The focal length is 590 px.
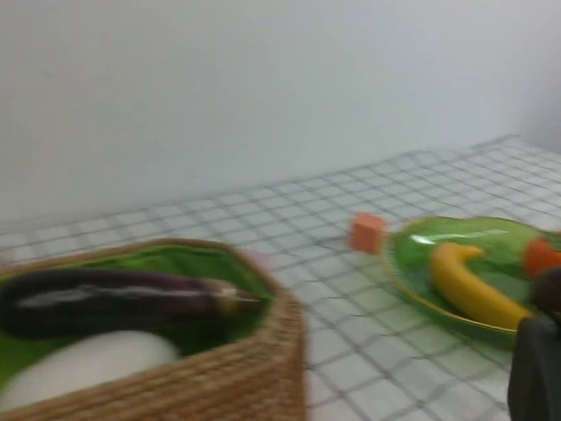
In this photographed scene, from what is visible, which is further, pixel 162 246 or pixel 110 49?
pixel 110 49

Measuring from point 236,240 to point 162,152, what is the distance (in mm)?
176

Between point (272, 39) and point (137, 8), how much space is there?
0.640ft

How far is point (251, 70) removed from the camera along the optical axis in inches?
33.48

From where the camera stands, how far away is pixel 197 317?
394 mm

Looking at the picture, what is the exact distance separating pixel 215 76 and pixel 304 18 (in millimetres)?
160

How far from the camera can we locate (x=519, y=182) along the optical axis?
0.997 metres

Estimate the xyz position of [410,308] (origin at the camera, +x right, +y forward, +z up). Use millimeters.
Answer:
(134, 605, -101)

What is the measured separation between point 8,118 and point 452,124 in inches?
29.33

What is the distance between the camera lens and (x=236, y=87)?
84.8cm

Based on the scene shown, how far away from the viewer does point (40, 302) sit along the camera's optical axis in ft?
1.253

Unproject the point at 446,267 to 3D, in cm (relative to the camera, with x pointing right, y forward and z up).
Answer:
(16.9, 59.3, -5.8)

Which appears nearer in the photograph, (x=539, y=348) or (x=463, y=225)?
(x=539, y=348)

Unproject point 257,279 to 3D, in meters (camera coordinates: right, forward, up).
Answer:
(-0.015, 0.401, -0.046)

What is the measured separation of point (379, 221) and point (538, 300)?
23.2cm

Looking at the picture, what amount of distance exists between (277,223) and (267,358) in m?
0.480

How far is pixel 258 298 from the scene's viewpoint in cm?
39.2

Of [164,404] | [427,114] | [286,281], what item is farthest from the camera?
[427,114]

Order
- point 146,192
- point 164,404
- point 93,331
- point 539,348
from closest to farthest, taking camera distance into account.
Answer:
point 539,348, point 164,404, point 93,331, point 146,192

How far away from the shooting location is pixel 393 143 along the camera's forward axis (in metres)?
1.042

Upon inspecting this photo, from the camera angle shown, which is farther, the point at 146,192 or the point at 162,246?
the point at 146,192

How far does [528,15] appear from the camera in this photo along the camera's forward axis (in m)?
1.100

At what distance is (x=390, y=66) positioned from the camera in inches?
38.49
